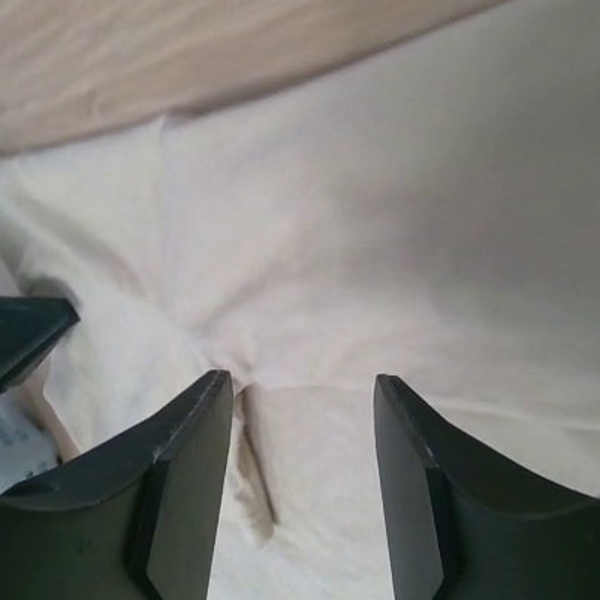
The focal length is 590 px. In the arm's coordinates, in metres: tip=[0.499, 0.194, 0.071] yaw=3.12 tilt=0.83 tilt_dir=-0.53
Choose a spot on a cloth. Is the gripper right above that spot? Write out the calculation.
Cloth: at (519, 211)
Going straight down, the gripper lands at: (413, 316)
Error right in the image ≈ 0.028 m
Error up in the image ≈ 0.041 m
Image right, in the arm's axes = (cos(yaw), sin(yaw)) = (cos(3.12), sin(3.12)) = (-1.000, 0.022)
Image up, in the arm's axes = (-sin(yaw), cos(yaw)) = (-0.022, -1.000)
Move = error right * image right + error up * image up = 0.028 * (-1.000, 0.022) + 0.041 * (-0.022, -1.000) = (-0.029, -0.040) m
New position = tip + move = (0.499, 0.194) + (-0.029, -0.040) = (0.470, 0.154) m
Distance to move = sqrt((-0.029)^2 + (-0.040)^2) = 0.049 m
Lined up (within 0.02 m)? 0.049 >= 0.02, so no
